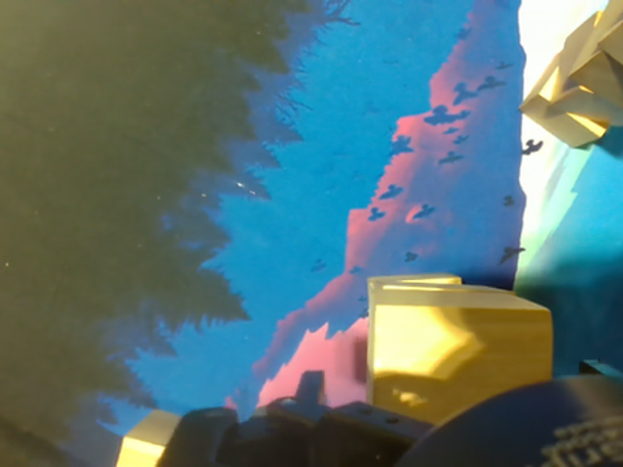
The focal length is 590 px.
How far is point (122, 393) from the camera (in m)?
0.422
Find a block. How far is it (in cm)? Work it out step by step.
Position in the image: (460, 336)
Opposite edges: (370, 350), (552, 352)
Size in the image = √((552 − 370)² + (352 − 350)²) = 182 px
True size ≈ 6.1 cm
Depth = focal length × true size / size in the image = 590 × 6.1 / 182 = 19.8 cm
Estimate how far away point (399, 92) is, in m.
0.428
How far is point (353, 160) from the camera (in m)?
0.427
